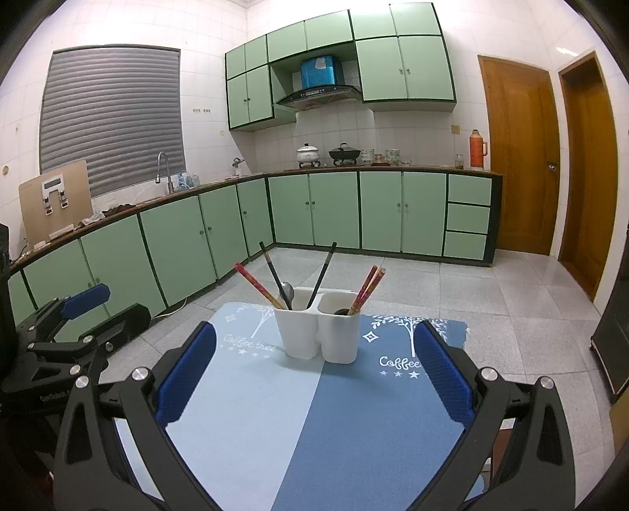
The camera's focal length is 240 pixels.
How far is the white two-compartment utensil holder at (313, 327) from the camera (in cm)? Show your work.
Actual size ≈ 14.3 cm
Opposite edges: (276, 321), (358, 328)
Size in pixels = √((358 - 276)² + (328 - 321)²) = 82 px
Depth = focal length × actual size / size in pixels = 240 × 14.3 / 82 = 41.9 cm
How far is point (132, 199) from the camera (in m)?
1.53
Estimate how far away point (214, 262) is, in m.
1.77
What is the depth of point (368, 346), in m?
0.45
